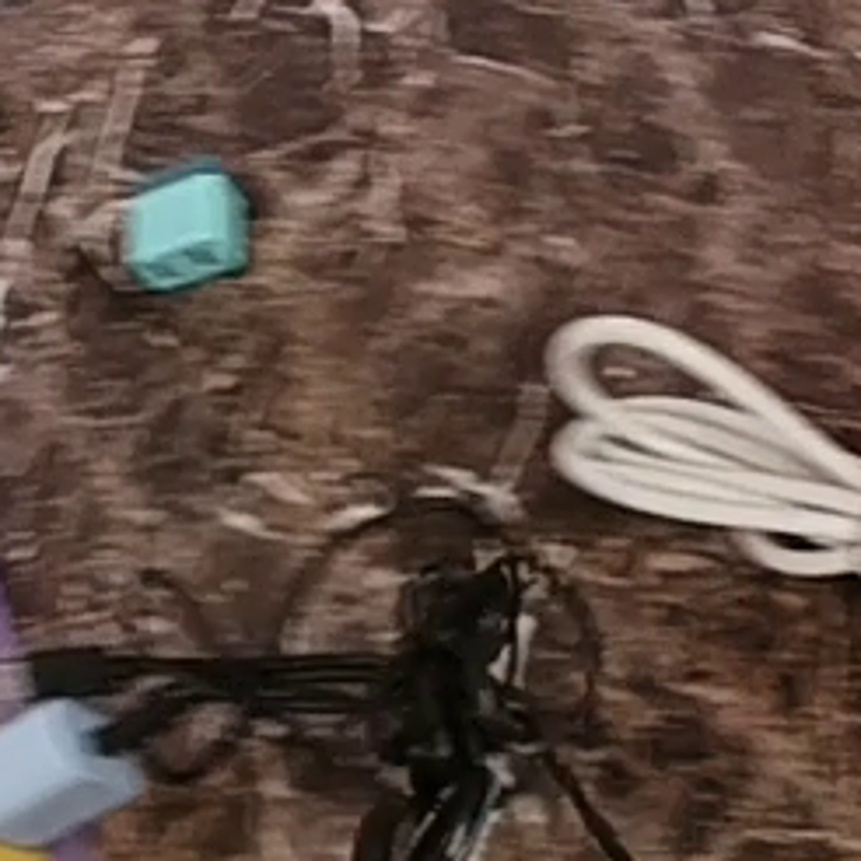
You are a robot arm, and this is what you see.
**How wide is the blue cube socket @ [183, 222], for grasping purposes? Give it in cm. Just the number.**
5.2

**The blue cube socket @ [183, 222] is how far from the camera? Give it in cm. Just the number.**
46.7

